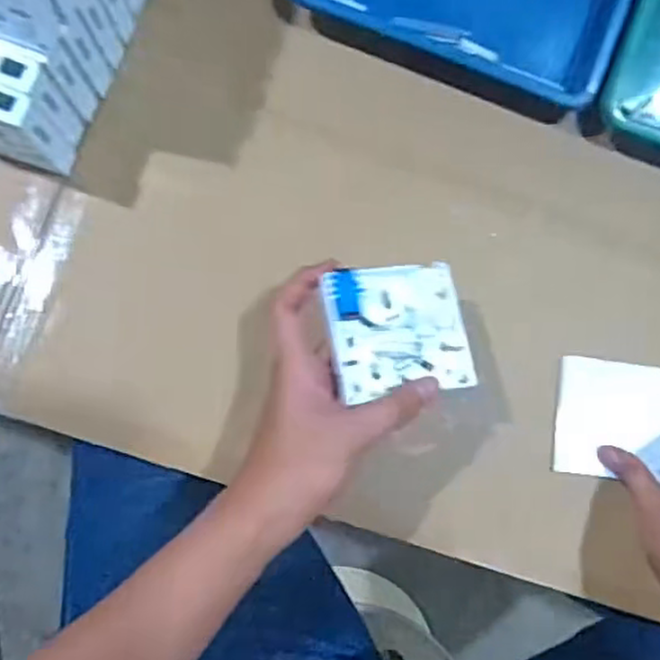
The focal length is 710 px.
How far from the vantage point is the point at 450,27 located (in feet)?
1.780

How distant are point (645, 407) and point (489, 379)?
4.78 inches

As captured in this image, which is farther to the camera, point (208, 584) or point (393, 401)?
point (393, 401)

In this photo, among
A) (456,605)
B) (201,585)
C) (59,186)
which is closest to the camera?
(201,585)

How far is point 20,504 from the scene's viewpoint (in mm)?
1211

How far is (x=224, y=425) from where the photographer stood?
0.507 metres

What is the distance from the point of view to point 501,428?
50.2 cm

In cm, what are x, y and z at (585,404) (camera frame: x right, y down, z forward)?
(19.2, 5.6, 50.8)

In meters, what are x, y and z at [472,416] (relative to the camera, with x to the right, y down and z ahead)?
(0.104, 0.063, 0.500)

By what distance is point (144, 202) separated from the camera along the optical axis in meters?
0.535

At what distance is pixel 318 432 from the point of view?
40.4 cm

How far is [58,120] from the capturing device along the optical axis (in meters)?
0.502

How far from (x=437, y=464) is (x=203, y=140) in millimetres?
291

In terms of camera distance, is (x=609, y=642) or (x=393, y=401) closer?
(x=393, y=401)

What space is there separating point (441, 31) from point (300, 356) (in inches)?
11.23

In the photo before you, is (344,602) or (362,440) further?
(344,602)

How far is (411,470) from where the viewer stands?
496 mm

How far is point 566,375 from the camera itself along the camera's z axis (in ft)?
1.671

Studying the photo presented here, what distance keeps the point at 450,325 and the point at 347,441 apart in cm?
11.2

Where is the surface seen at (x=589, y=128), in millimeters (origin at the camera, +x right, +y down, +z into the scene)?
(199, -154, 527)

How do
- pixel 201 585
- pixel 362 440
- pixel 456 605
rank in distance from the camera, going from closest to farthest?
pixel 201 585 < pixel 362 440 < pixel 456 605

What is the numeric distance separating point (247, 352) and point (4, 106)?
21.0 centimetres

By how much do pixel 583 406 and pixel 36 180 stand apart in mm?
424
